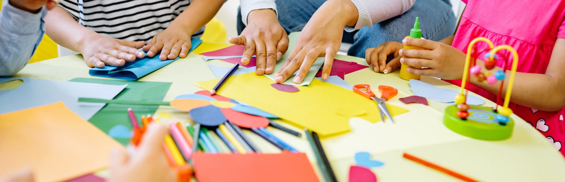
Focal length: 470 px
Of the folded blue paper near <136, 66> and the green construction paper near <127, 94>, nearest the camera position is the green construction paper.
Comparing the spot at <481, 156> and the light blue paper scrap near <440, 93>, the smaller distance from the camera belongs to the spot at <481, 156>.
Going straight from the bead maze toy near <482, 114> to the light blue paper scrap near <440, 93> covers 4.7 inches.
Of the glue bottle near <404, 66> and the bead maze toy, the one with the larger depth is the glue bottle.
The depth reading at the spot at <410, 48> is 30.8 inches.
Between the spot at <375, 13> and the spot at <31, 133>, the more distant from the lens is the spot at <375, 13>.
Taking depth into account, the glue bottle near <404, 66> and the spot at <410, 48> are 1.3 inches apart.
